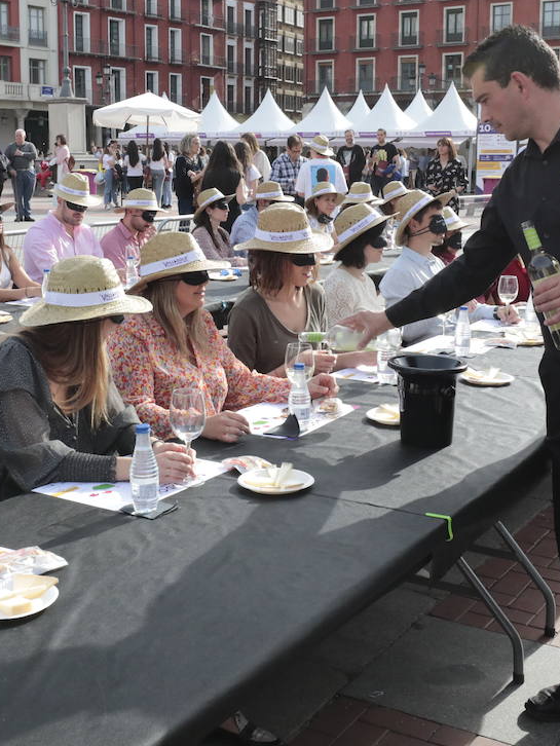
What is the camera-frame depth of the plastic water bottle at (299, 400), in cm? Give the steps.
Opposite edges: (299, 361), (300, 432)
Real size across the line of sight ≈ 24.5 cm
Size in pixels = √((300 - 299)² + (432 - 361)²) = 71 px
Focal length ≈ 980 px
Depth = focal length · real size / size in pixels = 980 · 24.5 / 71 = 338.2 cm
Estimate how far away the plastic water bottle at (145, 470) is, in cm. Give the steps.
Opposite edges: (142, 423), (145, 517)
Real size across the line of sight ≈ 24.4 cm
Size in pixels = √((145 - 142)² + (517 - 423)²) = 94 px
Depth = focal length · real size / size in pixels = 980 · 24.4 / 94 = 254.4 cm
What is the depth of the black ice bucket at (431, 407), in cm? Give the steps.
Opposite edges: (427, 353), (427, 451)
Real size across the line of sight ≈ 31.2 cm
Size in pixels = 451 - 353 = 98 px
Depth = focal length · real size / size in pixels = 980 · 31.2 / 98 = 312.0 cm
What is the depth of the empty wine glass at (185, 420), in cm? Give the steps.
Opposite edges: (190, 385), (190, 456)
Real size across the line of sight ≈ 20.1 cm
Size in pixels = 456 - 385 = 71 px
Depth = focal length · real size / size in pixels = 980 · 20.1 / 71 = 277.4 cm
